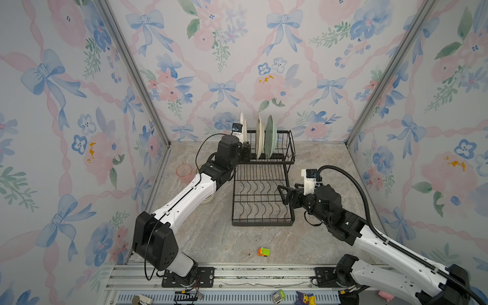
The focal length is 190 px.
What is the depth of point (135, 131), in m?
0.93
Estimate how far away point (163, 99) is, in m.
1.03
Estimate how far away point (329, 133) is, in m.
1.22
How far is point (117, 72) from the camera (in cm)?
80.0
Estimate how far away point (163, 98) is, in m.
1.02
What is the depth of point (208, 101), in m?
1.04
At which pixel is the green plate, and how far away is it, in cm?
(270, 147), 76.4 cm
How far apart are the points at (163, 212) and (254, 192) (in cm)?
57.6
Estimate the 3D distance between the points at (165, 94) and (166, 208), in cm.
75.3
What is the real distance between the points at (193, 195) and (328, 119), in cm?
96.2
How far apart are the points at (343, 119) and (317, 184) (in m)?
0.69
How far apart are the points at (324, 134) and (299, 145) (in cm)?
18.4
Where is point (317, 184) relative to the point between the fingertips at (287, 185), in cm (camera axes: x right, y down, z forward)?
7.6, -1.7, -11.4
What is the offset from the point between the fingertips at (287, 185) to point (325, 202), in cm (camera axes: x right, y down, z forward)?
6.8, 2.3, -20.5
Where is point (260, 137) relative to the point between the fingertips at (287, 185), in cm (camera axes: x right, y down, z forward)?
-10.6, -19.0, -0.2
